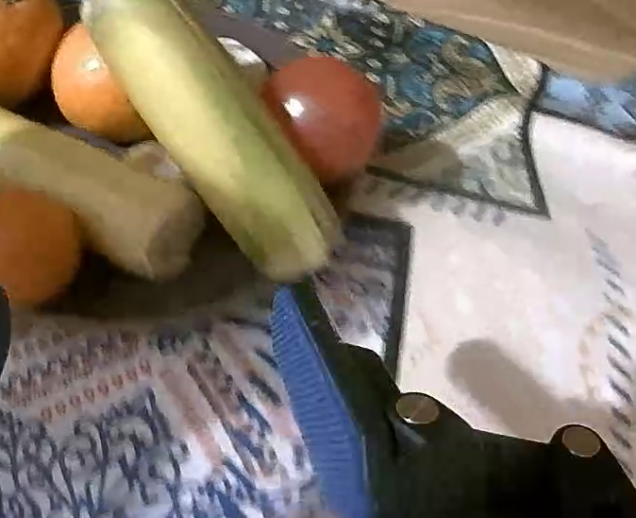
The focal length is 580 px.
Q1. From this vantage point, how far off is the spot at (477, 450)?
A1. About 8 centimeters.

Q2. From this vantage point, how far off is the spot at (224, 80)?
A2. About 17 centimeters.

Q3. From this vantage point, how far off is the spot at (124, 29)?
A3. About 16 centimeters.

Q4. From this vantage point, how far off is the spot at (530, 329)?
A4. About 22 centimeters.

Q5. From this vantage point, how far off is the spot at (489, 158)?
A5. About 29 centimeters.

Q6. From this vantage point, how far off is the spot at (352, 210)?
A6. About 24 centimeters.

